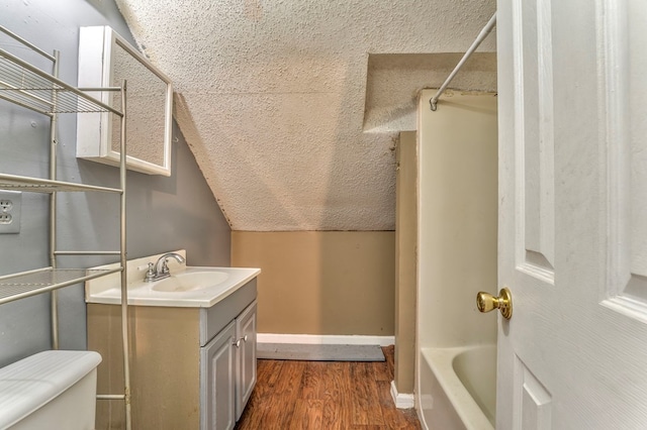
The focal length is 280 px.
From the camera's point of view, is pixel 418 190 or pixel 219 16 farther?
pixel 418 190

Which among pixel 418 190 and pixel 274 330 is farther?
pixel 274 330

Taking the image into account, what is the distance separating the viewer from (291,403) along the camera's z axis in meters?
1.68

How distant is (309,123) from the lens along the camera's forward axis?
170 cm

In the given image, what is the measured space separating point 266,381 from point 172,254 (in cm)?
110

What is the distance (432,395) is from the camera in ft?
4.46

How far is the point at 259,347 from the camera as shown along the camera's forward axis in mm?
2371

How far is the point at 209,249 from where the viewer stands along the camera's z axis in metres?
2.09

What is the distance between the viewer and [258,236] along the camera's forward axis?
2514mm

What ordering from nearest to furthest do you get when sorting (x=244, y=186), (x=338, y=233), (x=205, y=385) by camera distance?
(x=205, y=385) < (x=244, y=186) < (x=338, y=233)

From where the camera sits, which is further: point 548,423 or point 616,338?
point 548,423

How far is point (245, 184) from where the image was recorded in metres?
2.06

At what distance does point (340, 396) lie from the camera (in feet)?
5.74

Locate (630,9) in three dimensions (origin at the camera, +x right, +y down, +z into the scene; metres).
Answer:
(0.36, -0.24, 0.33)

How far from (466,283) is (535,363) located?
1136 millimetres

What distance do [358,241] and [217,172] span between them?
127 centimetres

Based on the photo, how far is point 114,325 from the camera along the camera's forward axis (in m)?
1.12

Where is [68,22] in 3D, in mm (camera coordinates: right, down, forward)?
(-931, -703, 1028)

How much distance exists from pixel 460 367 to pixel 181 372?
1.34 metres

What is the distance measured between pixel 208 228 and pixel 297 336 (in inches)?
47.7

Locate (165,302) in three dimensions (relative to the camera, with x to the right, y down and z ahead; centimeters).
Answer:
(-61, 34, 108)

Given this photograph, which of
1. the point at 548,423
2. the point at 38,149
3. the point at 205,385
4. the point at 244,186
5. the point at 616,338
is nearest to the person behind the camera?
the point at 616,338

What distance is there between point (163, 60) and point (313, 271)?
181 cm
